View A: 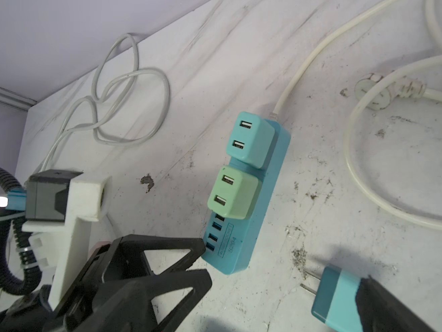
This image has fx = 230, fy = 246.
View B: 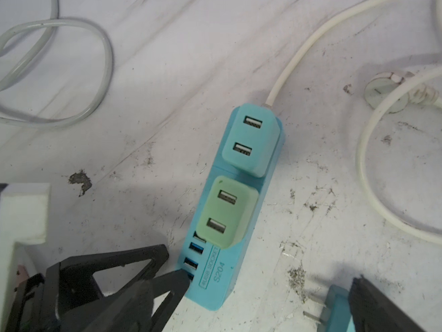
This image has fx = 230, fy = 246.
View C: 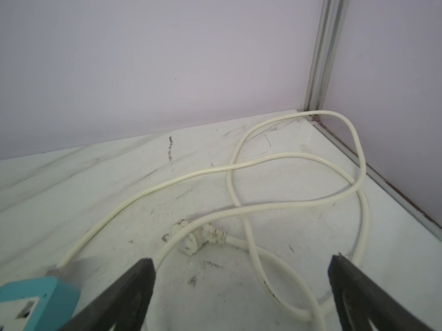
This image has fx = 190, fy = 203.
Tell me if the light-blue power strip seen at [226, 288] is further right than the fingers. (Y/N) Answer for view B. N.
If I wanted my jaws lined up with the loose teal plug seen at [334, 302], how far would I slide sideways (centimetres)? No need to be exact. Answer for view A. right: 7
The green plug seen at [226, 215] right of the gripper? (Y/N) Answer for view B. N.
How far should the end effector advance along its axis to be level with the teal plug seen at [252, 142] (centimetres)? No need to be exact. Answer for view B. 8
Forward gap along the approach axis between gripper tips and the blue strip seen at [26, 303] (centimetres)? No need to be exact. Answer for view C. 2
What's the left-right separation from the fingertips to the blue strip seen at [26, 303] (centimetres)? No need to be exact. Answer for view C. left: 16
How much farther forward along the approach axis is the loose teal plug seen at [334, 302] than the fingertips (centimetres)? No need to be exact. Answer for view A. 6
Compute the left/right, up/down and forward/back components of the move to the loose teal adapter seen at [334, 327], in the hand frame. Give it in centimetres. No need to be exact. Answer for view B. right: 6, down: 9, forward: 4
